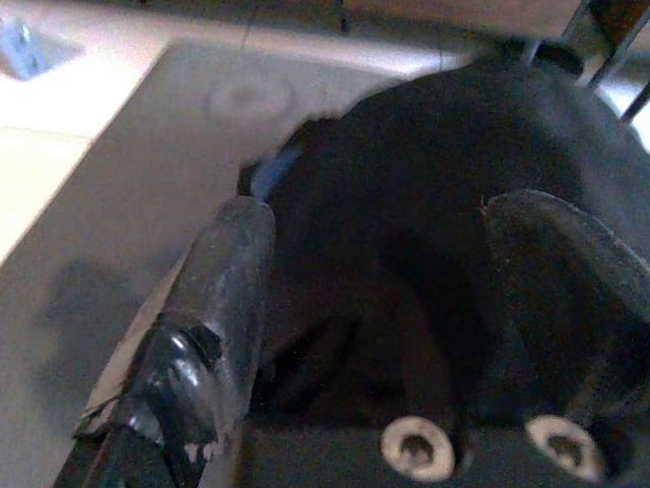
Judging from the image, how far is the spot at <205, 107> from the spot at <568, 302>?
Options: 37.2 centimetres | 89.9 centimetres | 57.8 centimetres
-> 37.2 centimetres
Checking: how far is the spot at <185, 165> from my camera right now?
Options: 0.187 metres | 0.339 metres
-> 0.339 metres
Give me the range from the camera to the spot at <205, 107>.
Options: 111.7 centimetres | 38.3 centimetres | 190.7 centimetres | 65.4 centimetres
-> 38.3 centimetres
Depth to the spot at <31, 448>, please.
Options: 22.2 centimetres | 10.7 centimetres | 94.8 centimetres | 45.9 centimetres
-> 22.2 centimetres
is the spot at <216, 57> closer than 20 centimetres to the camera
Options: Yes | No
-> No
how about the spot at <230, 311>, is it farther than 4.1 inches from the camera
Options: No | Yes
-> No
